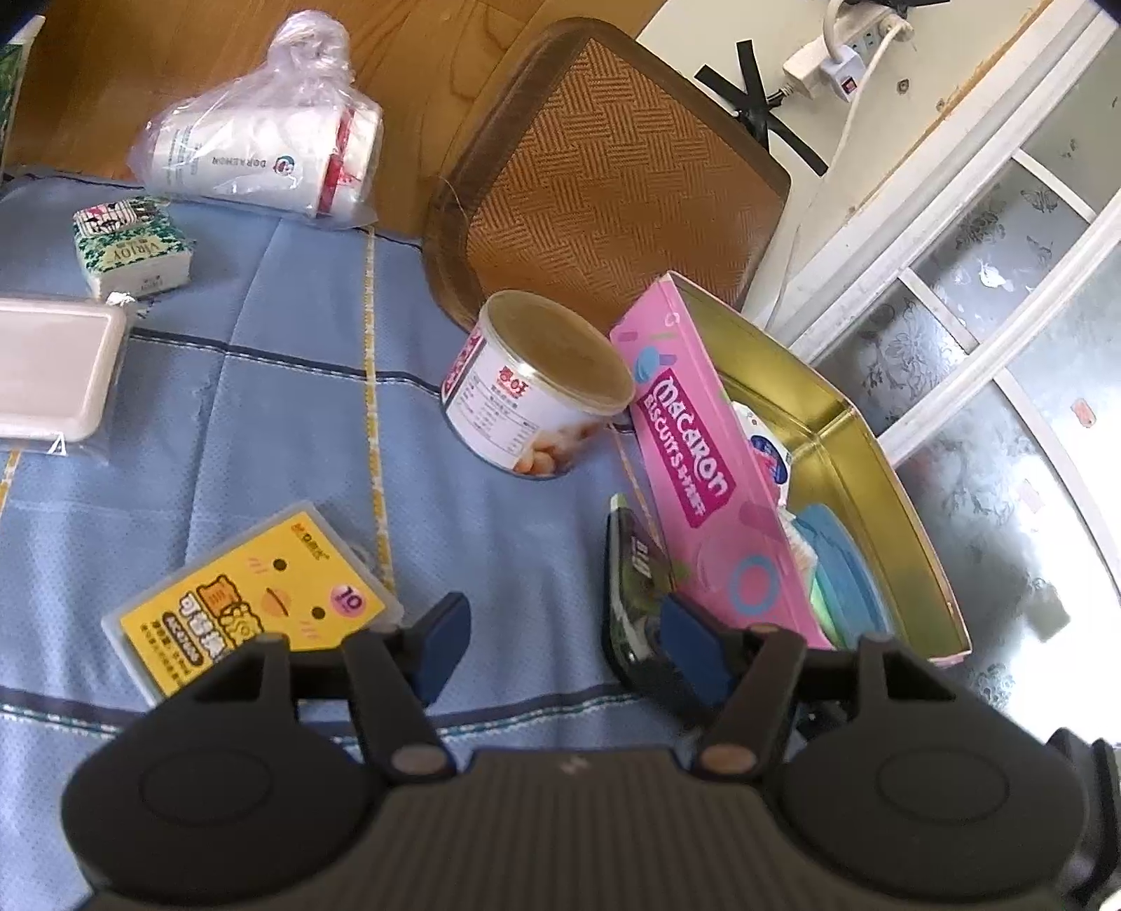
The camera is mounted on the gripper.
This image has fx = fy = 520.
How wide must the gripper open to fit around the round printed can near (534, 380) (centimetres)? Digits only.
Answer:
7
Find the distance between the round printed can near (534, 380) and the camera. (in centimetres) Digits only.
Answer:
21
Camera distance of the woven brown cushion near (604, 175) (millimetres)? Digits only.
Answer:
387
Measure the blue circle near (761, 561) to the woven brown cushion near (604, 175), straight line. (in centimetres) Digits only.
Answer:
34
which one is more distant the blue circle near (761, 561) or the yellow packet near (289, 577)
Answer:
blue circle
